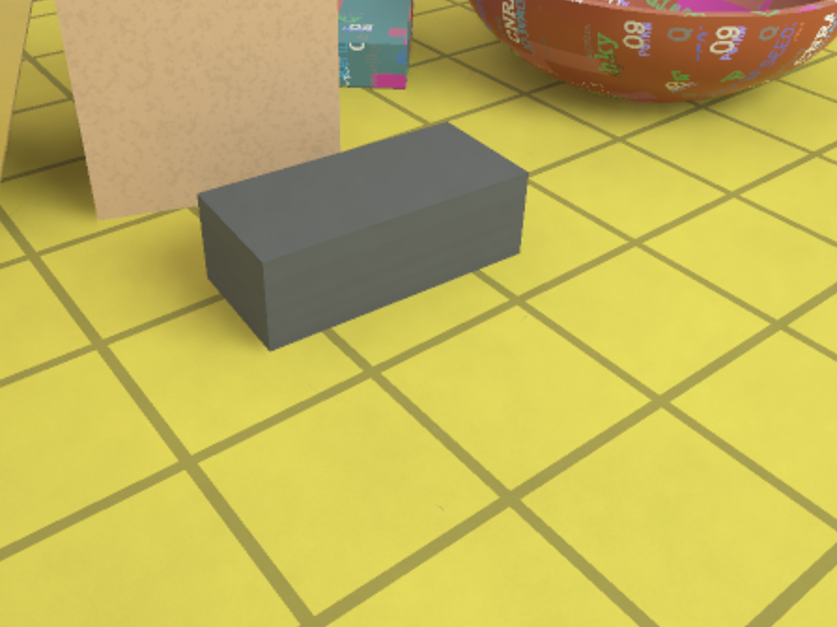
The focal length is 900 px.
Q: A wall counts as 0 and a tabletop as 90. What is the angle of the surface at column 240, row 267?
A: 0°.
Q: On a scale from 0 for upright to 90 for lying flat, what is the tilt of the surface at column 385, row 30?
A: 90°.
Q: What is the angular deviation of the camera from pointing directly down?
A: 52°.
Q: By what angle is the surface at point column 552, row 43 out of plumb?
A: 26°.
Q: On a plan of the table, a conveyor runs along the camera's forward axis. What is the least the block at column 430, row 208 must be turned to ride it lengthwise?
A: 54°.
